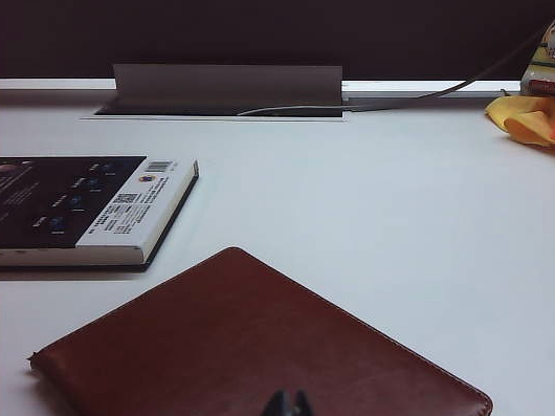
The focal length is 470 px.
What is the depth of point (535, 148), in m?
0.615
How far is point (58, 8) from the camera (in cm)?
75.3
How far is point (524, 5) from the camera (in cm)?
71.9
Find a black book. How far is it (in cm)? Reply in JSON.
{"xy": [79, 202], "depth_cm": 43.5}
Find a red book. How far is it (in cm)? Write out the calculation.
Pixel: (250, 355)
Endpoints: (35, 353), (416, 353)
Size in the image = 416 - 35 = 381 px
Actual size ≈ 22.5 cm
Distance = focal length × actual size / size in the image = 470 × 22.5 / 381 = 27.8 cm
